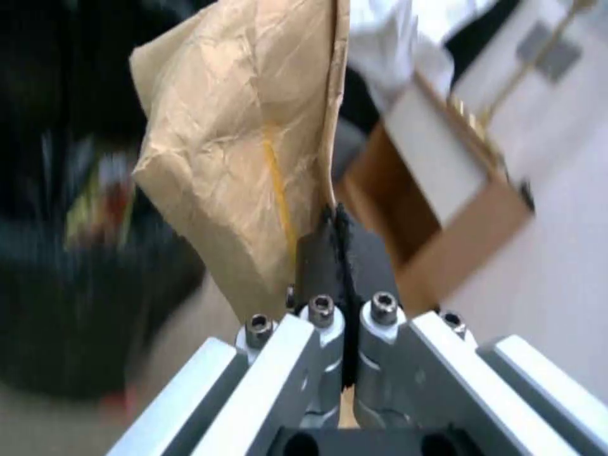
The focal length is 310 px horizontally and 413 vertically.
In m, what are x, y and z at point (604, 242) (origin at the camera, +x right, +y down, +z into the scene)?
(0.821, 0.028, 0.835)

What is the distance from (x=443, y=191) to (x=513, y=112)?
0.466 metres

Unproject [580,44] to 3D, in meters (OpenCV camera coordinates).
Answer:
(0.860, -0.431, 0.952)

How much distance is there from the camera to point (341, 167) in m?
1.163

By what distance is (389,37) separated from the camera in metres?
0.833

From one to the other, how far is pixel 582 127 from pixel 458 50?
0.454 metres

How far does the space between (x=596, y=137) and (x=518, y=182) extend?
0.203m

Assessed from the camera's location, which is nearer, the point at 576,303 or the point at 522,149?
the point at 576,303

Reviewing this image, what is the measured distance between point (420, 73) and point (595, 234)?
0.594 meters

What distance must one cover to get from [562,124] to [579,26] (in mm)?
237

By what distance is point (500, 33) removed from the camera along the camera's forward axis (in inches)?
44.67

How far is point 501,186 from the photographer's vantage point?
0.797 metres

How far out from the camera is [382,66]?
91.8 cm

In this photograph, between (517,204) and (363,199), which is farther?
(363,199)

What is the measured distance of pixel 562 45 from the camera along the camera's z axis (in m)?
0.984

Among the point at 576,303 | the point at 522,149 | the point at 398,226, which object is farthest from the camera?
the point at 398,226

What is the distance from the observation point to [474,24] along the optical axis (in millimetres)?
1133

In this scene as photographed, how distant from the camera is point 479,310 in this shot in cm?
103.1

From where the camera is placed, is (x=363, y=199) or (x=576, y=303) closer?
(x=576, y=303)

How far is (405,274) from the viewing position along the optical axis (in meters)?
0.917

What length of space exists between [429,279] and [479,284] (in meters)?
0.210

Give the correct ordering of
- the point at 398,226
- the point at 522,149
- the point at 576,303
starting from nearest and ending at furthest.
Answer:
the point at 576,303 < the point at 522,149 < the point at 398,226

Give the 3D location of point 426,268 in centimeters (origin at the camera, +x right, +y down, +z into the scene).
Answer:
(37.4, 9.0, 93.5)
